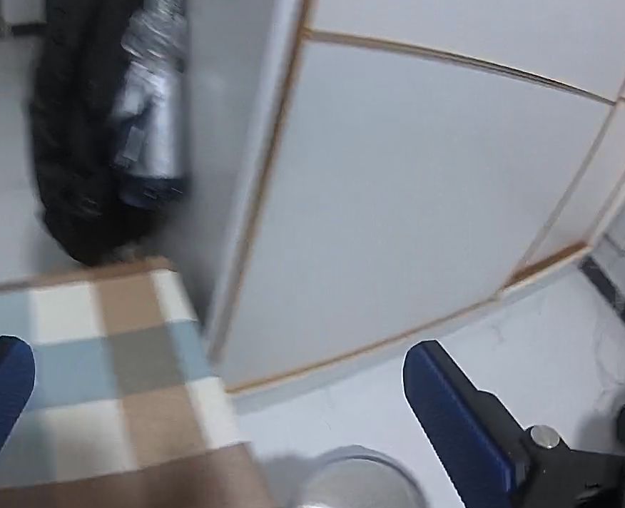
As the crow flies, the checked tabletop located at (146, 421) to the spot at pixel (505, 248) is 76.3 centimetres.
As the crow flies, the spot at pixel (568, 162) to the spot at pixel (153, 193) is 74.7 centimetres.
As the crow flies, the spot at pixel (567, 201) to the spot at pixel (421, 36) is 76.2 centimetres.
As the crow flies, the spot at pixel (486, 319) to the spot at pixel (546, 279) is 37.0 centimetres.
